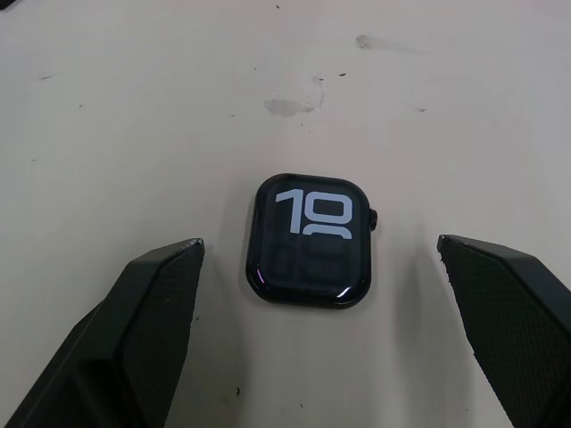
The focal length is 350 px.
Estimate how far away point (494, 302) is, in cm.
7.5
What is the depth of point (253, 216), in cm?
10.8
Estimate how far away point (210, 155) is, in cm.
12.2
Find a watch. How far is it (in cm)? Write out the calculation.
Pixel: (307, 241)
Endpoints: (304, 305), (318, 177)
Size in the image = sqrt((318 - 304)**2 + (305 - 177)**2) = 129 px
Real size ~ 4.0 cm
Depth = focal length * real size / size in the image = 350 * 4.0 / 129 = 10.9 cm
